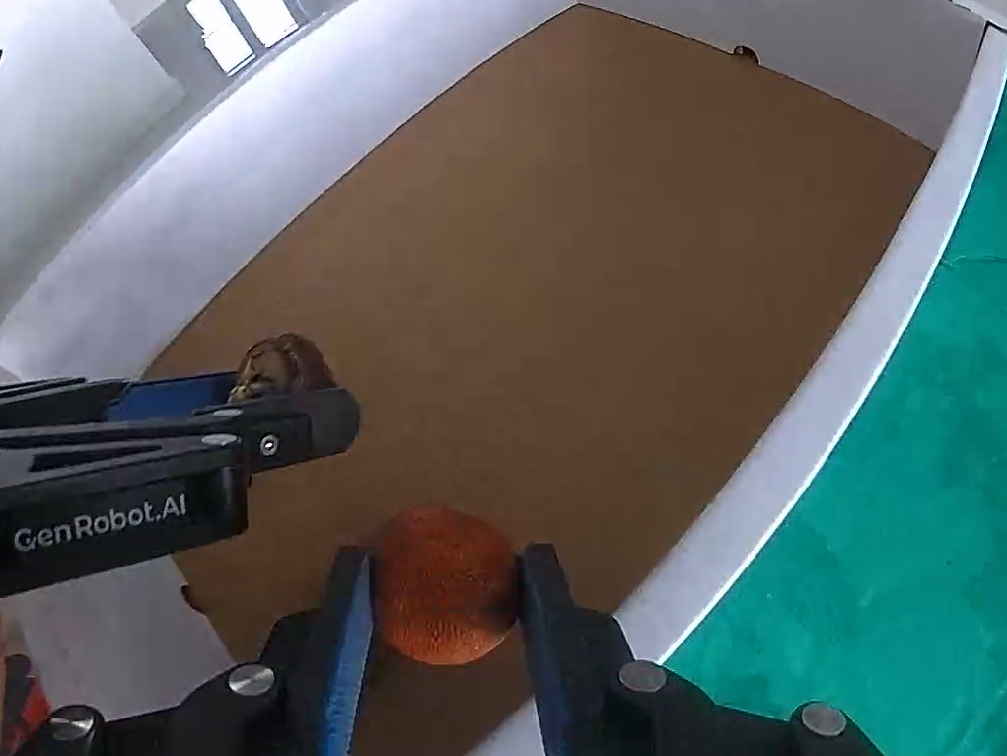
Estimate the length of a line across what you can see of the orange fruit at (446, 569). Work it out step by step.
Physical size: about 3.4 cm
Edges: (442, 505), (453, 666)
Size in the image = sqrt((453 - 442)^2 + (666 - 505)^2) = 161 px
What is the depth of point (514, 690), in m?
0.200
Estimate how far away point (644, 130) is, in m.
0.291
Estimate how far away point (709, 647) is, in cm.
19.2
